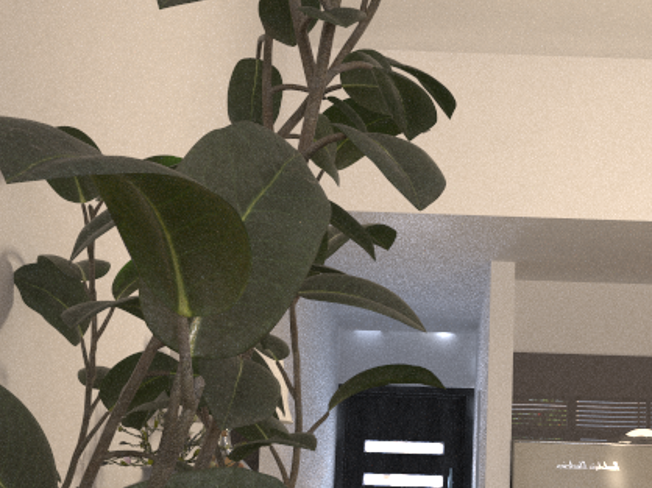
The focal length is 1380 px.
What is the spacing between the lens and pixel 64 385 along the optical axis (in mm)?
2996

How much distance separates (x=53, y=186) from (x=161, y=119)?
1.41m

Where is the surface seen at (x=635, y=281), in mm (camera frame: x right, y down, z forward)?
(1893, 229, 8315)

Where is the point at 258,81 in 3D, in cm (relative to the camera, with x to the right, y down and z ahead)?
(-10, -23, 201)

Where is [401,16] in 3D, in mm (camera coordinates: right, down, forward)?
(350, -1048, 6362)

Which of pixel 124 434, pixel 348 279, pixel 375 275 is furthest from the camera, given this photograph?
pixel 375 275

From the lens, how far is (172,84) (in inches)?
159

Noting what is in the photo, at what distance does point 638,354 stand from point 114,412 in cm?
691

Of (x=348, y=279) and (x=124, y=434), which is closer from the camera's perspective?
(x=348, y=279)

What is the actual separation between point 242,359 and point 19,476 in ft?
1.40

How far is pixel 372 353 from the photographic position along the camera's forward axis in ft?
36.8

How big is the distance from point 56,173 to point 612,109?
243 inches

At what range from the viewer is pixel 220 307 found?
94 centimetres

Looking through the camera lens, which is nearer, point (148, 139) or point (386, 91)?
point (386, 91)

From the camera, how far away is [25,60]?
8.70 ft

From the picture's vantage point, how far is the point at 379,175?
22.1ft

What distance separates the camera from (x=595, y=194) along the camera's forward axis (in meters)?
6.63

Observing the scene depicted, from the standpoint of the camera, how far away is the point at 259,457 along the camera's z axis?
632cm

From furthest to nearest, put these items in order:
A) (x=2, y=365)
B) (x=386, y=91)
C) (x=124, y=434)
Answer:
(x=124, y=434) > (x=2, y=365) > (x=386, y=91)

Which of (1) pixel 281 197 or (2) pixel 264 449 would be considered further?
(2) pixel 264 449

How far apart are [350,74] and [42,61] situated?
1112 mm

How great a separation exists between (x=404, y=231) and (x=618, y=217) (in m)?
1.14

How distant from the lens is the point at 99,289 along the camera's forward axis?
3.26 metres
